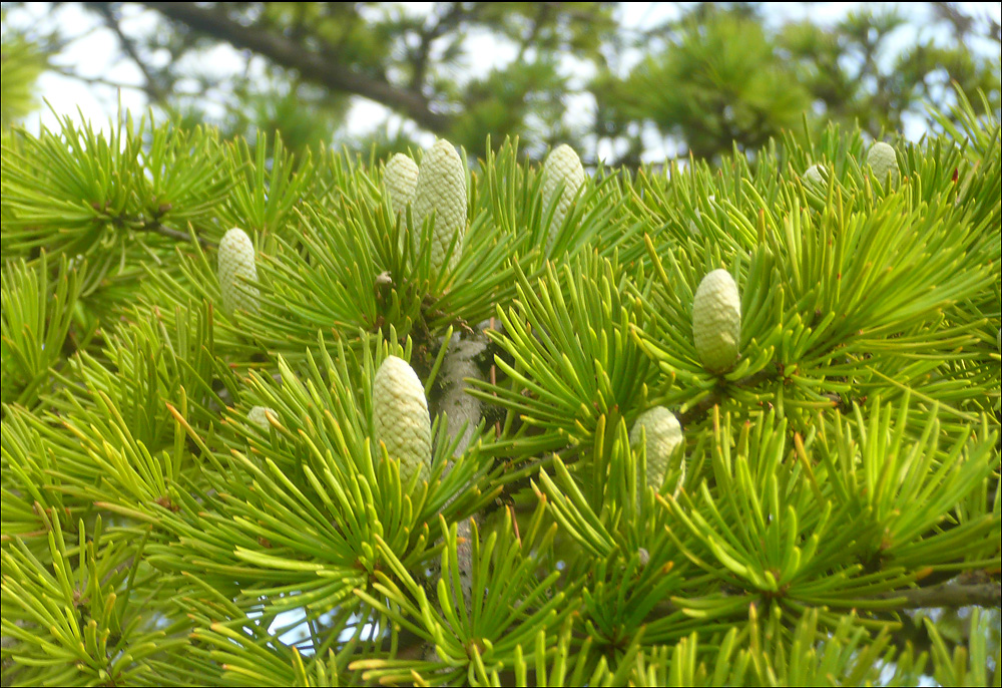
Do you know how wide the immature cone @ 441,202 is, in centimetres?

approximately 1.5 cm

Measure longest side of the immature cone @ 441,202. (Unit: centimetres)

approximately 3.8 cm

